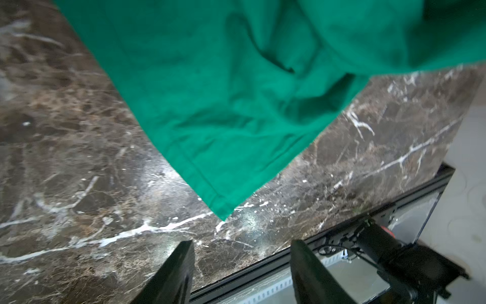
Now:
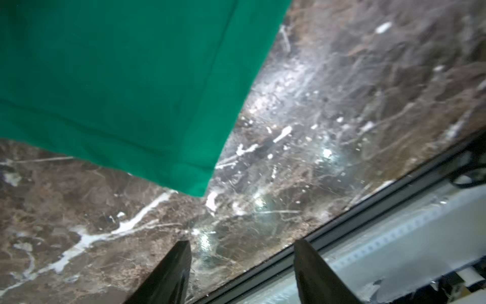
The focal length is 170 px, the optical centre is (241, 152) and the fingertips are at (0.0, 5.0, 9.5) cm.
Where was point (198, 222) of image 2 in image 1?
[205, 237]
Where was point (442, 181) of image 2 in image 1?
[315, 250]
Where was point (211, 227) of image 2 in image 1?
[208, 242]
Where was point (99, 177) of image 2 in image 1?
[186, 196]
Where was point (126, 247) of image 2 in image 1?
[156, 241]
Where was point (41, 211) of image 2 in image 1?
[143, 202]
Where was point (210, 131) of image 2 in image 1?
[242, 193]
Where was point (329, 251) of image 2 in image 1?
[256, 283]
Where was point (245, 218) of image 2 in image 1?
[227, 242]
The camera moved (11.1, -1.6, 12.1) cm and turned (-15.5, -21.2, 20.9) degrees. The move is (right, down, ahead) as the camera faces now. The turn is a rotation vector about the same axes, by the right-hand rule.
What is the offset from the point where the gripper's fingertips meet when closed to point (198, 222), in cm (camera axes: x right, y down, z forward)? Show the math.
In image 1: (205, 237)
Lens distortion: small
With the camera's turn undone = (205, 237) rotated by (15.5, 21.2, -20.9) degrees = (291, 182)
Shift in x = 291 - 198 = 93 px
Pixels from centre = 291 - 241 = 50 px
Depth = (focal length · move right - pixels from centre · move ahead) / shift = (170 · 11.1 - 50 · 12.1) / 93 = (1887 - 605) / 93 = 1282 / 93 = 13.8 cm
Right of the camera ≈ -3.4 cm
Down from the camera ≈ 5.3 cm
Offset = (right, down, depth) - fingertips = (-3.4, 5.3, 13.8) - (0.0, 5.0, 9.5) = (-3.4, 0.3, 4.3) cm
If I closed now, would that point be between the fingertips? no
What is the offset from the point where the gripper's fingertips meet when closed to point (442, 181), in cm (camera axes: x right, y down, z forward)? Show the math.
In image 1: (315, 250)
Lens distortion: small, but non-square pixels can throw off triangulation
Depth by eye ≈ 18.3 cm
Right of the camera ≈ 21.7 cm
Down from the camera ≈ 2.9 cm
Offset = (right, down, depth) - fingertips = (21.7, 2.9, 18.3) - (0.0, 5.0, 9.5) = (21.7, -2.1, 8.8) cm
If I closed now, would that point be between the fingertips? no
